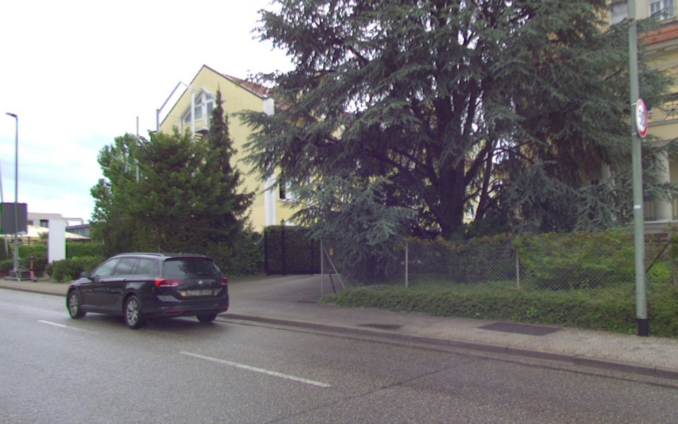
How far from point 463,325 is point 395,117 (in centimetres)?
470

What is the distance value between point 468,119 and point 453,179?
4.42 metres

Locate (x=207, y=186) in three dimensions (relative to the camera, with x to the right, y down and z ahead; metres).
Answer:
(-5.04, -0.96, 20.97)

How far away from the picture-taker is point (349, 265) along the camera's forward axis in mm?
15462

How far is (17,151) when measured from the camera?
100 feet

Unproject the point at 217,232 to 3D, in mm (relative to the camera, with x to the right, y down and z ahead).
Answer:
(-4786, 794, 21606)

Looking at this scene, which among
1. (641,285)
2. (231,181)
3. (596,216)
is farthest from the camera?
(231,181)

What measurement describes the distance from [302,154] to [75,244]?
36504 mm

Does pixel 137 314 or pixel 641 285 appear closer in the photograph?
pixel 641 285

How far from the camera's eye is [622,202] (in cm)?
1254

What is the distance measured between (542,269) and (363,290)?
4.78 metres

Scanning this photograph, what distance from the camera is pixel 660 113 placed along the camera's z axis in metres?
18.4

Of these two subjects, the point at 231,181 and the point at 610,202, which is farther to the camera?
the point at 231,181

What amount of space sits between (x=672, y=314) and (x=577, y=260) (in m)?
2.21

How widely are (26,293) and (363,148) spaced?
15662 millimetres

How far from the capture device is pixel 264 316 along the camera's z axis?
1197 cm

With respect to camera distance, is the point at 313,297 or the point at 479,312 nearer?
the point at 479,312

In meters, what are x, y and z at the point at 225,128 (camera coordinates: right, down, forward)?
(-4.95, -3.53, 24.09)

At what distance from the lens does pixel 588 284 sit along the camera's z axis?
10.8 m

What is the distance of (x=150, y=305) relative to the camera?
10.00m

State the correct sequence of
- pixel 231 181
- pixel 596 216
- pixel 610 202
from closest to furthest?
pixel 610 202 → pixel 596 216 → pixel 231 181

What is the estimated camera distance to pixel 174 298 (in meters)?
9.49

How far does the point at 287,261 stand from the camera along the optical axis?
24.3 metres
